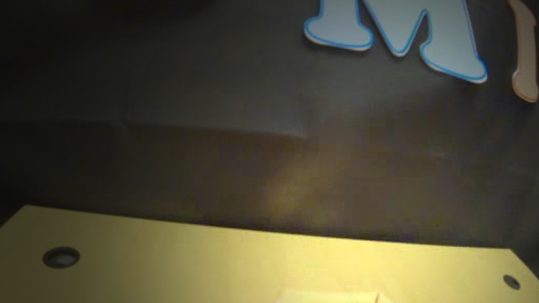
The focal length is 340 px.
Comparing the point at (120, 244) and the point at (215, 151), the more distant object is the point at (215, 151).
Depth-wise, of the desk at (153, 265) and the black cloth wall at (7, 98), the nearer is the desk.
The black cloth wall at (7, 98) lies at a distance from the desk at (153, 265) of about 47.5 centimetres.
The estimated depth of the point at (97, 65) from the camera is 52.4 centimetres.
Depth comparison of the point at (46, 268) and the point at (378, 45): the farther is the point at (378, 45).
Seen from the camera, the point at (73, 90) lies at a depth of 52.3 centimetres.
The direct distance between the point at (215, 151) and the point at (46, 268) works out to 35.7 centimetres.
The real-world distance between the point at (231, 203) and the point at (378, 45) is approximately 44.8 centimetres.
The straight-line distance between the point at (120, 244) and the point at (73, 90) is 33.2 centimetres.
